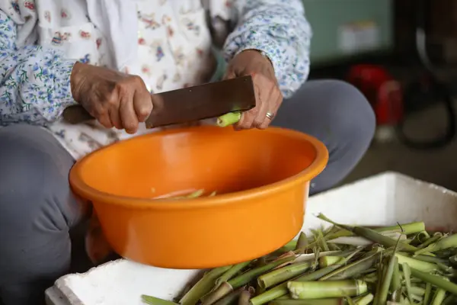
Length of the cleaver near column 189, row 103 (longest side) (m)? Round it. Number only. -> 0.3
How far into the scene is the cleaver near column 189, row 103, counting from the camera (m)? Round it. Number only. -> 1.2
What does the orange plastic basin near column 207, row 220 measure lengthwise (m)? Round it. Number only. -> 0.4
